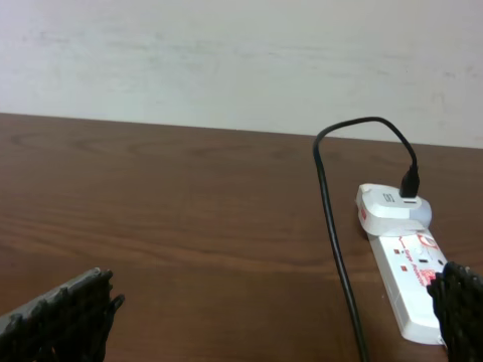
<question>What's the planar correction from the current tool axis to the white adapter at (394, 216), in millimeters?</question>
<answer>Move the gripper 129 millimeters to the right and 100 millimeters down.</answer>
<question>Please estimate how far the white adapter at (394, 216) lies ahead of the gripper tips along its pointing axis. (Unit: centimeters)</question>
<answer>21.3 centimeters.</answer>
